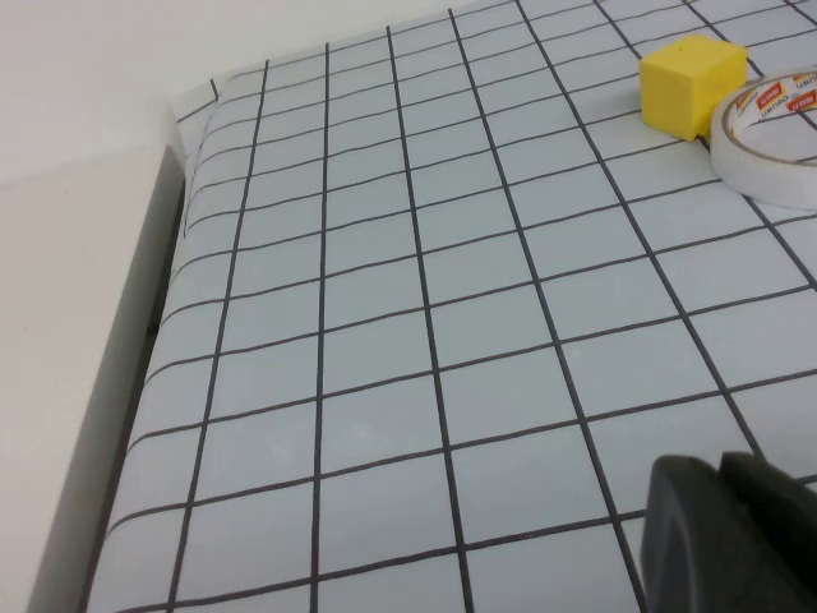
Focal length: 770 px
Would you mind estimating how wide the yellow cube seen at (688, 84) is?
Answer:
4.2 centimeters
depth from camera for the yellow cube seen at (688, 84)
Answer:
36.4 centimeters
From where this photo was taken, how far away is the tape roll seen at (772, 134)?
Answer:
37.0 centimeters
